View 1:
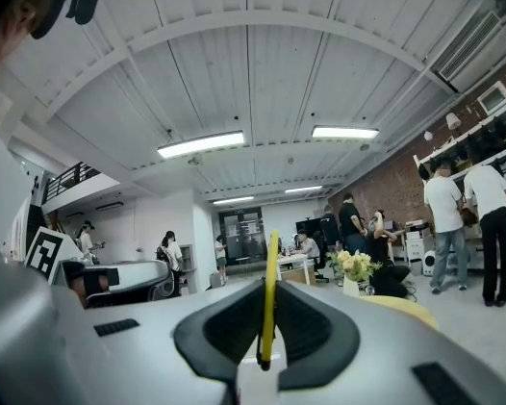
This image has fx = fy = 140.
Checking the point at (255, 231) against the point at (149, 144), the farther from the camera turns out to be the point at (255, 231).
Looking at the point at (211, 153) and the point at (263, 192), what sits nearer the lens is the point at (211, 153).
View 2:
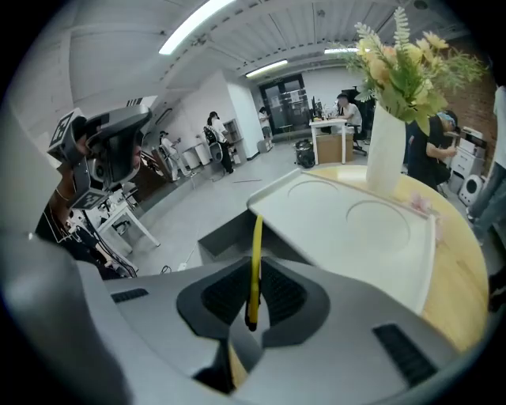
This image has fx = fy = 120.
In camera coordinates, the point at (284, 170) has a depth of 2.31 meters.
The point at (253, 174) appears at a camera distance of 2.61 meters.
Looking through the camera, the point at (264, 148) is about 3.93 meters away.
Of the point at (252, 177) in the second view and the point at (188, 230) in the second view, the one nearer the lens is the point at (188, 230) in the second view.
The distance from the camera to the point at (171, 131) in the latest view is 4.03 meters.
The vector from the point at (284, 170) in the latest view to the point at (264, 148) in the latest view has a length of 2.02 meters.
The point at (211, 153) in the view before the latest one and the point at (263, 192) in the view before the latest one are 2.45 meters apart.
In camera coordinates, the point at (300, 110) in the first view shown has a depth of 1.91 meters.
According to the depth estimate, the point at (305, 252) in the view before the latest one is 2.80 meters from the camera.
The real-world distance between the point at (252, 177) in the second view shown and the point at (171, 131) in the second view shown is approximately 4.60 meters.
